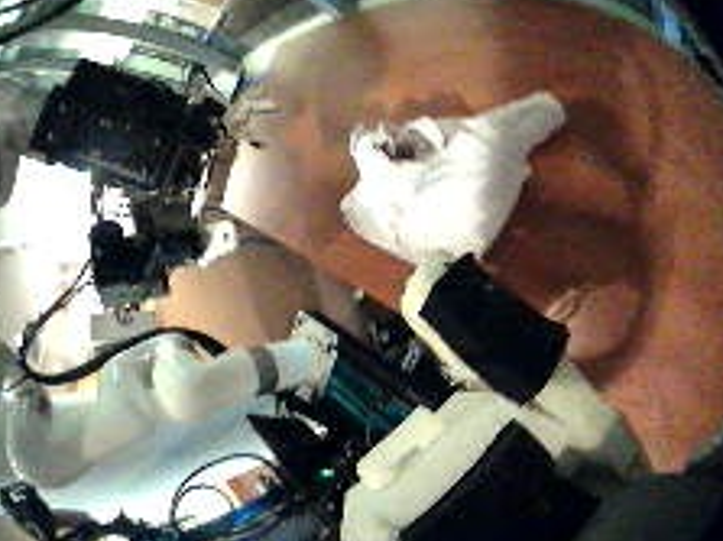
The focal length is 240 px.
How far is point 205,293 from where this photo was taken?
2593 millimetres

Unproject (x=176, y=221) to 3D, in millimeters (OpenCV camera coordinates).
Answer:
(-161, -45, 176)

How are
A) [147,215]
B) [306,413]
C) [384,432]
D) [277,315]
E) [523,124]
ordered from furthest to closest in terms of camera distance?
1. [277,315]
2. [306,413]
3. [384,432]
4. [523,124]
5. [147,215]

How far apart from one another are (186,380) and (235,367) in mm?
84

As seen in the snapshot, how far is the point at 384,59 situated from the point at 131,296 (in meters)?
0.54

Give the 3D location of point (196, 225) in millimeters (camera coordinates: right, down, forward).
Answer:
(-147, -43, 188)

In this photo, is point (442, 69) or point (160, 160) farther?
point (442, 69)

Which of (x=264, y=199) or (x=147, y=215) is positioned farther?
(x=264, y=199)

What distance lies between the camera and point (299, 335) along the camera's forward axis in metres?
0.54

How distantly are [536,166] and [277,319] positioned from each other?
174.2 centimetres

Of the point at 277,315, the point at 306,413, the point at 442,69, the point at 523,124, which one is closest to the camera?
the point at 523,124

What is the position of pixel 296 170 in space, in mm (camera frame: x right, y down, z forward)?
(-139, -224, 505)

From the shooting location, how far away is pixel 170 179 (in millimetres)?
143

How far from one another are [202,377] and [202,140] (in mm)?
328

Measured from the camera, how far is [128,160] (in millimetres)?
112

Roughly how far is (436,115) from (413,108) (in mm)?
44

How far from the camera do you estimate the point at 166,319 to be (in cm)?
400.5

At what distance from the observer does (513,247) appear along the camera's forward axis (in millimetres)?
272

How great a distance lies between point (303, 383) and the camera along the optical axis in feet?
1.53

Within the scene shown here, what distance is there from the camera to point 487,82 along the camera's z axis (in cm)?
27.8

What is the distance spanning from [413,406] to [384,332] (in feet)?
0.50

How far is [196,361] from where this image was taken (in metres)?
0.32

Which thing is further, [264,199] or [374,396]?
[264,199]
